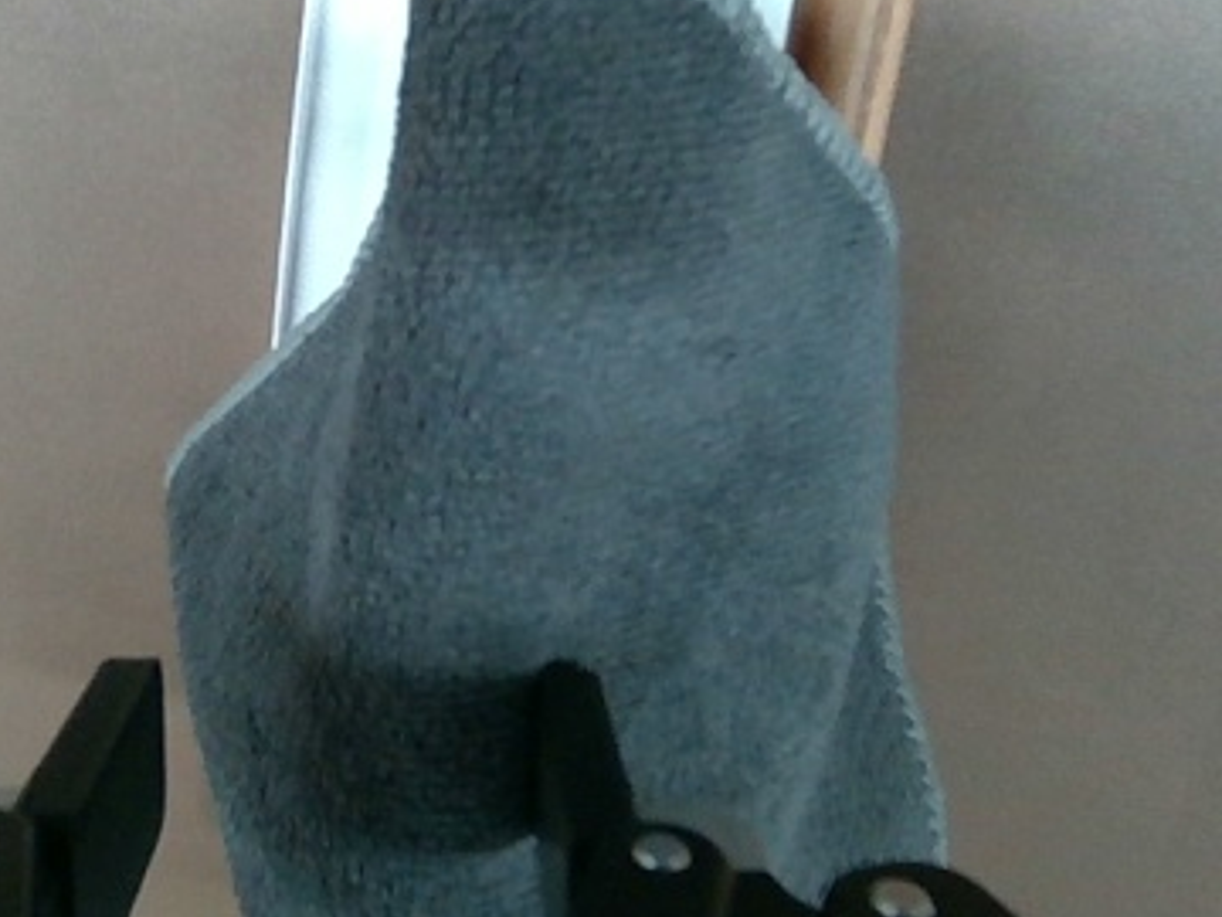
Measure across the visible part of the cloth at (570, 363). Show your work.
Actual size ≈ 7.8 cm
Endpoints: (237, 390), (893, 337)
Size in the image = √((893 − 237)² + (390 − 337)²) = 658 px
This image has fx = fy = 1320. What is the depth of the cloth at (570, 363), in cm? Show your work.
Depth = focal length × actual size ÷ size in the image = 1320 × 7.8 ÷ 658 = 15.6 cm
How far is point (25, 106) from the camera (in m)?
0.271
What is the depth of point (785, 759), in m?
0.175
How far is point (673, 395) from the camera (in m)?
0.146
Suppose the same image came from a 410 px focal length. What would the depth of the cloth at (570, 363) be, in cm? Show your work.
Depth = focal length × actual size ÷ size in the image = 410 × 7.8 ÷ 658 = 4.9 cm
